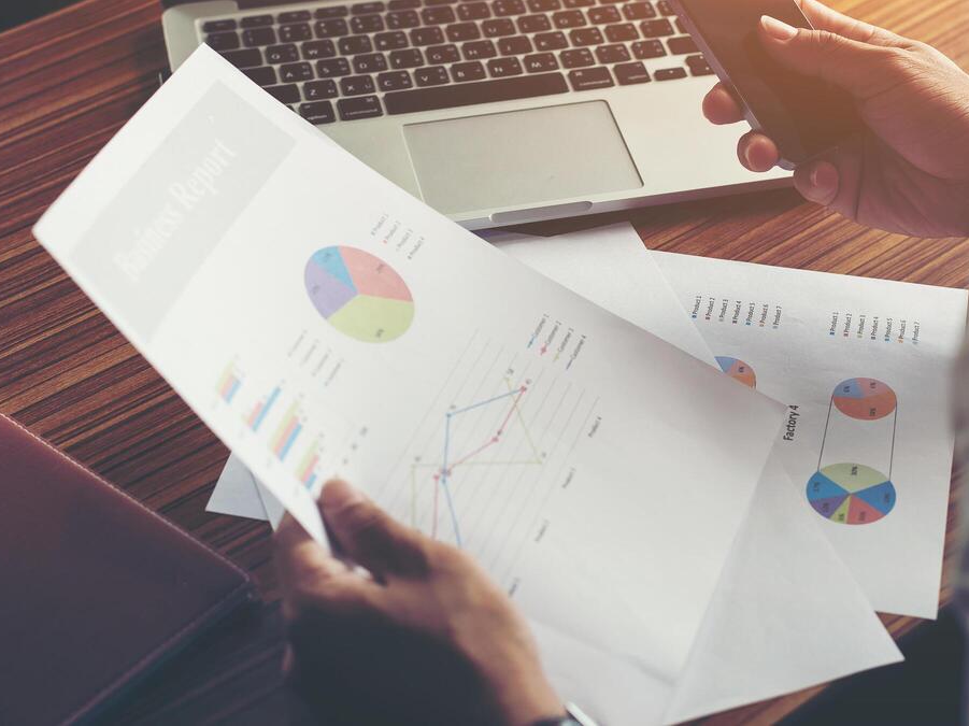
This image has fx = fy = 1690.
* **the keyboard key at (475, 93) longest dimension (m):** 0.09
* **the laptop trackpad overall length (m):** 0.10
